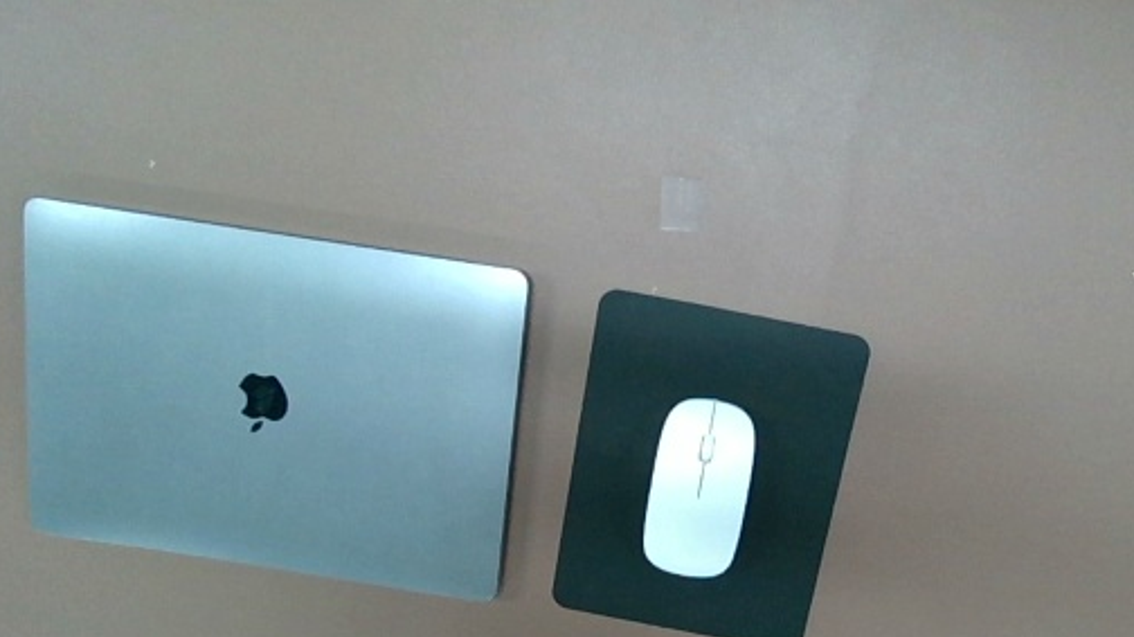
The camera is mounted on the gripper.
What is the larger object in real life, the grey laptop at column 266, row 399 or the mouse at column 696, row 505? Answer: The grey laptop.
The spot occupied by the mouse at column 696, row 505 is where the grey laptop at column 266, row 399 needs to end up; what move in the camera's left/right, up/down and forward/back directions gets it there? Answer: 10.3 inches right, 2.5 inches down, 0.5 inches back.
